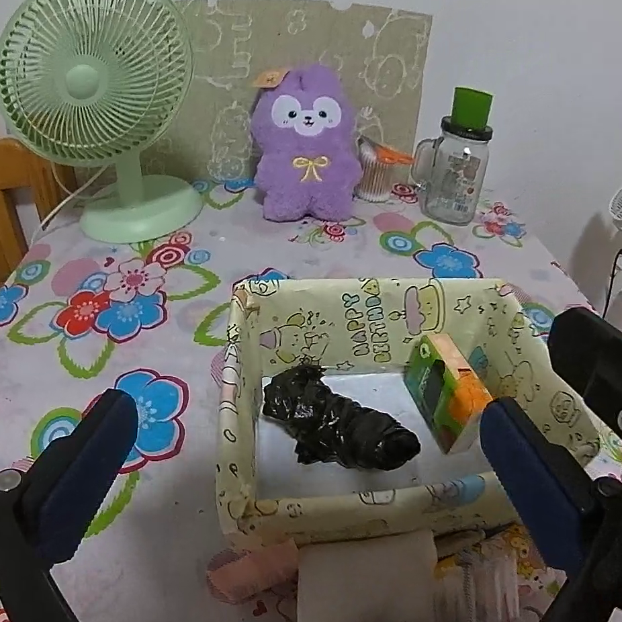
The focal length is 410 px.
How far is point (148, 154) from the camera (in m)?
0.599
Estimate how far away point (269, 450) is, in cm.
26.1
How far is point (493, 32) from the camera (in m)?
0.523
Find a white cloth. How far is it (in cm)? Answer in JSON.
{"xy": [378, 583], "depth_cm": 15.5}
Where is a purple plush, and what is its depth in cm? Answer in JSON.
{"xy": [303, 119], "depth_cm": 50.1}
